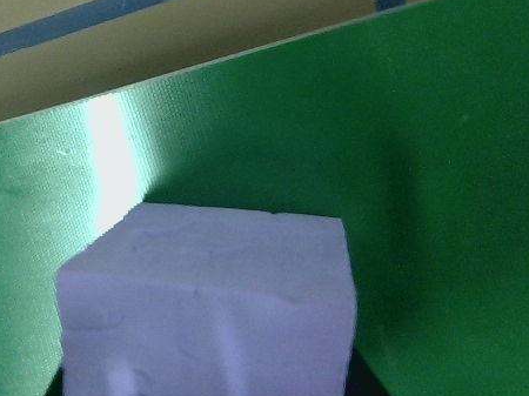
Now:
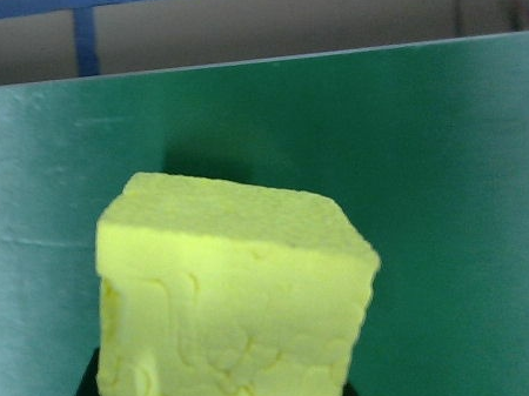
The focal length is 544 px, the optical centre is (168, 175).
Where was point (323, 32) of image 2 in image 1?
out of view
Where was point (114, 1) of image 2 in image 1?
out of view
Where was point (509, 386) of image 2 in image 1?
out of view
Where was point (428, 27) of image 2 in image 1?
out of view
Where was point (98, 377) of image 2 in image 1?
on the gripper
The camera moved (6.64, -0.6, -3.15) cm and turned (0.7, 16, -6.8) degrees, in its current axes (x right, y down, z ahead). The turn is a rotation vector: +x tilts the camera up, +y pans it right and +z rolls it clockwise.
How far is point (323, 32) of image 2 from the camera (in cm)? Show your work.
Match in image 1: out of view, so can't triangulate
Depth: about 24.2 cm
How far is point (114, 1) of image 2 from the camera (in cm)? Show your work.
Match in image 1: out of view, so can't triangulate
Depth: about 24.3 cm
